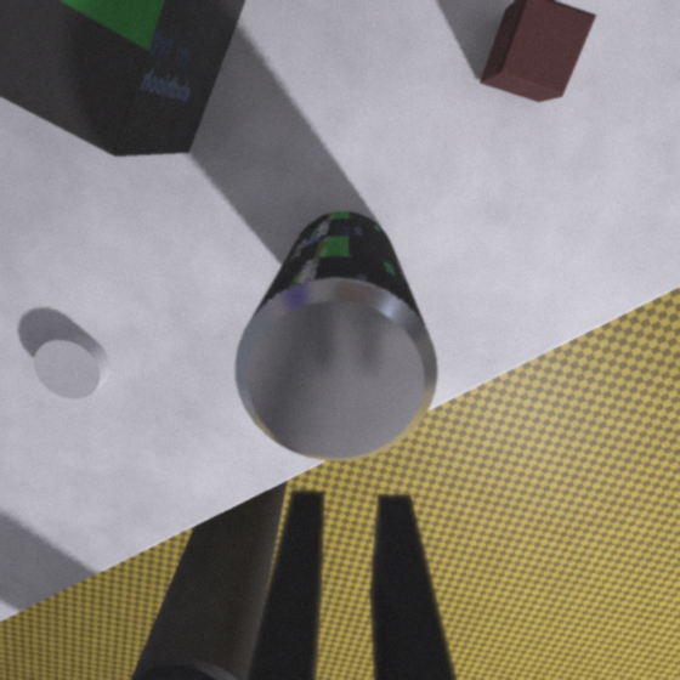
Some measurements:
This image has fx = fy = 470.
As far as I can tell, point (517, 639) is 1.555 m from the camera.
The distance between the lens and the cap at pixel (72, 364) is 0.255 m.
The z-distance from the camera to the block at pixel (537, 49) is 0.179 m.
Measured from the camera, point (277, 418) is 0.122 m away.
From the lens, point (18, 85) is about 0.144 m away.
Given point (549, 158) and the can at pixel (338, 346), the farther one from the lens is point (549, 158).
